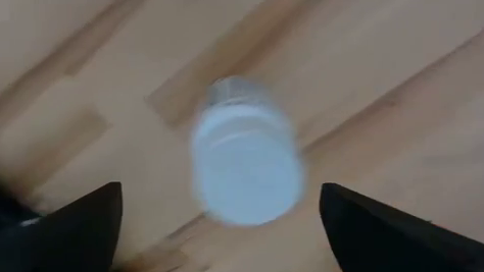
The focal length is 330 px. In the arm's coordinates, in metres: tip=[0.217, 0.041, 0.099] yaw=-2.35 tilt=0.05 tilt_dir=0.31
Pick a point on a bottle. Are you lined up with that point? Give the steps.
Bottle: at (247, 152)
Going straight down, the gripper lands at: (224, 170)
Error right in the picture ~ 0.009 m
Error up in the picture ~ 0.008 m
Picture right, in the arm's axes = (cos(yaw), sin(yaw)) = (cos(-2.35), sin(-2.35)) = (-0.703, -0.711)
Picture up, in the arm's axes = (-sin(yaw), cos(yaw)) = (0.711, -0.703)
Move = error right * picture right + error up * picture up = 0.009 * (-0.703, -0.711) + 0.008 * (0.711, -0.703) = (-0.001, -0.012) m
New position = tip + move = (0.217, 0.041) + (-0.001, -0.012) = (0.216, 0.029) m
Distance to move = sqrt((-0.001)**2 + (-0.012)**2) = 0.012 m
Lined up (within 0.02 m)? 0.012 < 0.02, so yes
